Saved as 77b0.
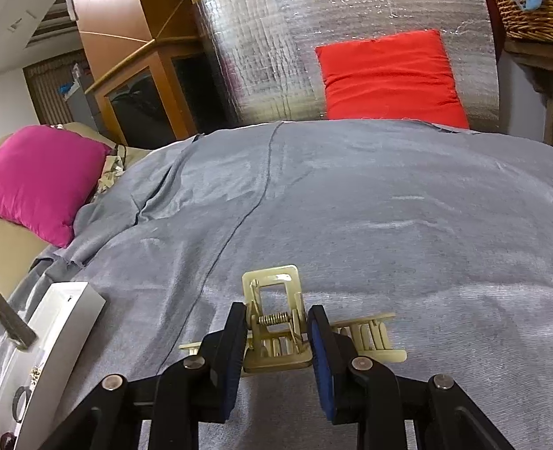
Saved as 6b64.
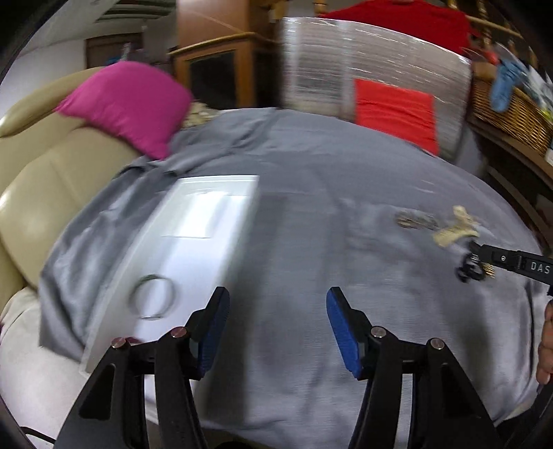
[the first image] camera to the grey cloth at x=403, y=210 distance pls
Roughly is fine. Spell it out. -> three hundred twenty-five millimetres
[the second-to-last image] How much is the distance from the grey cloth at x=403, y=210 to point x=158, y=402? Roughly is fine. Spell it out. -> three hundred thirty-eight millimetres
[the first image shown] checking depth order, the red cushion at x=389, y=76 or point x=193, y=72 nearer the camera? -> the red cushion at x=389, y=76
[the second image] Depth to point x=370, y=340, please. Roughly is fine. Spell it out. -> seventy millimetres
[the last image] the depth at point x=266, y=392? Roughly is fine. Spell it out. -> one hundred fifty-two millimetres
